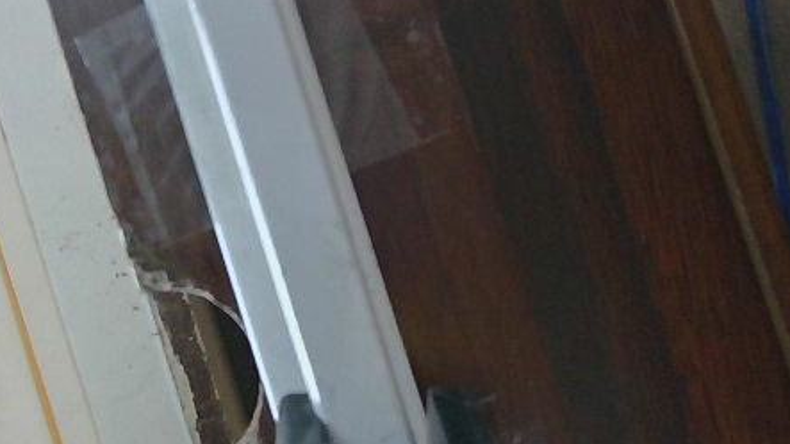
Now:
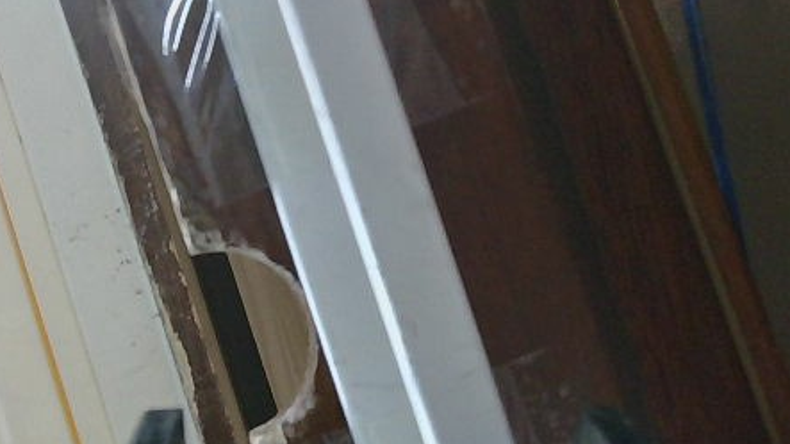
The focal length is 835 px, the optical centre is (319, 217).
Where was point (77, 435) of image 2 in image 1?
out of view
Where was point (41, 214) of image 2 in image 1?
[28, 221]
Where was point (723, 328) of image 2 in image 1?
[775, 352]
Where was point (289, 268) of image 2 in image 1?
moved
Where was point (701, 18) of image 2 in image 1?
[766, 10]
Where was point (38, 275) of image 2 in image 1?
[24, 288]
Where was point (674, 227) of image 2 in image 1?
[726, 240]
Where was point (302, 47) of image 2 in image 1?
moved
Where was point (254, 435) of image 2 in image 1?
moved
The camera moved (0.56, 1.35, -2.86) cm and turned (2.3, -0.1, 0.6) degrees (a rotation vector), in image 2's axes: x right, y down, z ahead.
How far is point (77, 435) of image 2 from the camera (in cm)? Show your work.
Same point in image 1: out of view, so can't triangulate
Depth ≈ 28.5 cm
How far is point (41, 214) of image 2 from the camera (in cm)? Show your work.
Same point in image 1: (28, 221)
Lens distortion: small
With the camera's turn undone = (28, 221) rotated by (-2.3, 0.1, -0.6) degrees = (30, 258)
Shift in y = 258 - 214 = 44 px
Pixels from centre = 258 - 217 = 41 px
Depth = (focal length · move down - pixels from centre · move ahead) / shift = (835 · 1.35 - 41 · (-2.86)) / 44 = (1127.25 - (-117.26)) / 44 = 1244.51 / 44 = 28.3 cm
